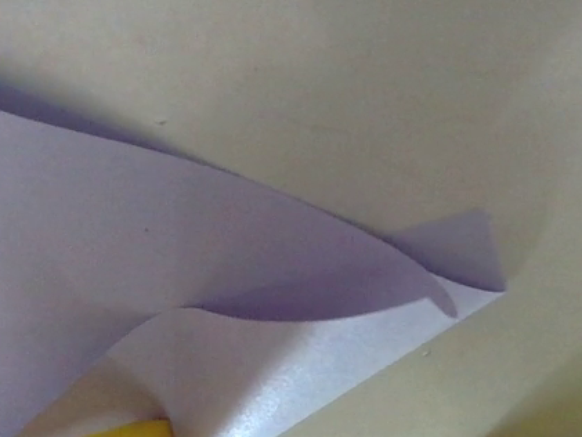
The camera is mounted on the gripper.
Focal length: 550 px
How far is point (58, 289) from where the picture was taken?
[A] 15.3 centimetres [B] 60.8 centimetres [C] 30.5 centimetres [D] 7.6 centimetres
D
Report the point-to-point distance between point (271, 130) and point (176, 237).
1.9 centimetres.
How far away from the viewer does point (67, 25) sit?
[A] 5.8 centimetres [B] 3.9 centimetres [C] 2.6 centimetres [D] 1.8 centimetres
A
